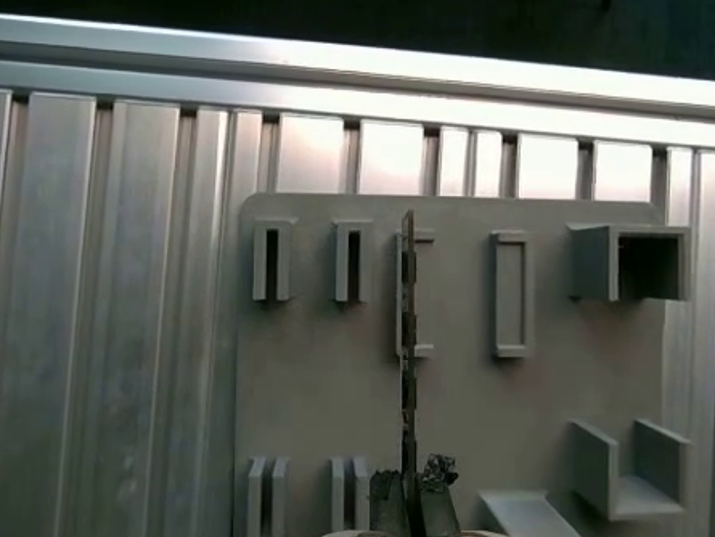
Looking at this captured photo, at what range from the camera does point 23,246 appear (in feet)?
0.976

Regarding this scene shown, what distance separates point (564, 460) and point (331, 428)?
0.113 metres

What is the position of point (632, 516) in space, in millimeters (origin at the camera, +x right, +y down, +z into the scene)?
(117, 105, 273)

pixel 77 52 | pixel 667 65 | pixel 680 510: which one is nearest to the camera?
pixel 680 510

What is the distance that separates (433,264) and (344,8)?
906 millimetres

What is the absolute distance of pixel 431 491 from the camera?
0.476 feet

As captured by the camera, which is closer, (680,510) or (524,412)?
(680,510)

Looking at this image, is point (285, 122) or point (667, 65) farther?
point (667, 65)

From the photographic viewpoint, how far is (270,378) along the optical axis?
301mm

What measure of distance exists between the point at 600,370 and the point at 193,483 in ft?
0.659

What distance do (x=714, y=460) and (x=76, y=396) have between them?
31.5cm

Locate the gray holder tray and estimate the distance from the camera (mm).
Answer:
[531,415], 309 mm

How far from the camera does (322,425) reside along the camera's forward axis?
0.303 metres

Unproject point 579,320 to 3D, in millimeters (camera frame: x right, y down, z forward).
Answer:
(108, 25, 310)

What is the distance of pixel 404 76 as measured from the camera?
1.010 ft

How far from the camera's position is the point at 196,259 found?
0.303 metres

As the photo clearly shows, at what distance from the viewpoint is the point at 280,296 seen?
0.930ft

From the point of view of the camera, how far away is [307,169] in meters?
0.306
